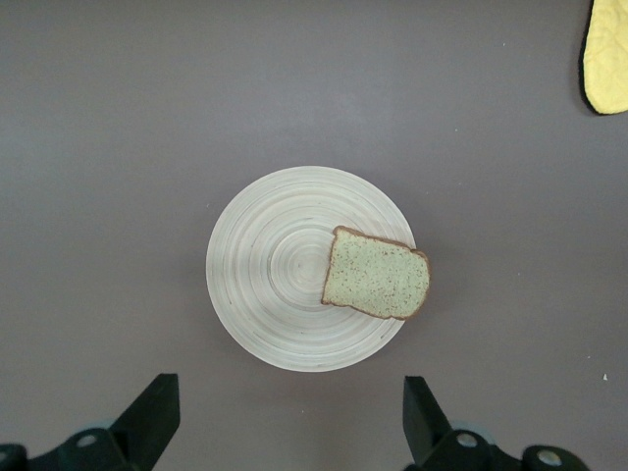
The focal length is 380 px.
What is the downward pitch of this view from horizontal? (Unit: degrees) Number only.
81
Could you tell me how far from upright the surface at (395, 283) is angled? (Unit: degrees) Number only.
75
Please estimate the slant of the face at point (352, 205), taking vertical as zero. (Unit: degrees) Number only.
70
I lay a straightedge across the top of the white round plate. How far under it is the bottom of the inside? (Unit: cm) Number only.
3
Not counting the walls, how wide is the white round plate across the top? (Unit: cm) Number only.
27
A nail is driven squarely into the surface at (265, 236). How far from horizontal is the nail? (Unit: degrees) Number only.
77
